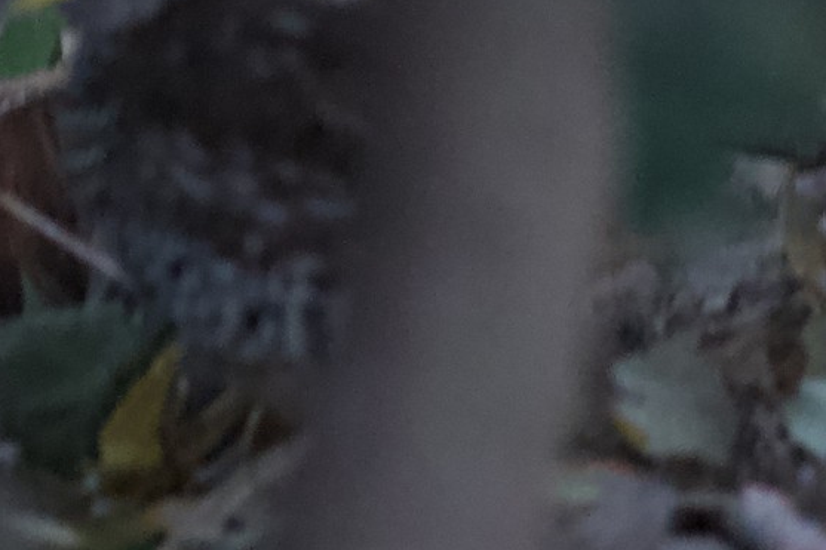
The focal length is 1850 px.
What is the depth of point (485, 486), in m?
0.449
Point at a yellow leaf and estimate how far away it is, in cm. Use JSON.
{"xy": [138, 423], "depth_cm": 45.5}
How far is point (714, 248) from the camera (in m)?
0.441
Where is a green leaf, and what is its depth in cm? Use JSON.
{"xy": [52, 375], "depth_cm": 44.9}
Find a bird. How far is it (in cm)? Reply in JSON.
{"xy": [199, 123], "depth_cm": 46.6}
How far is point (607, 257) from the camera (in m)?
0.437
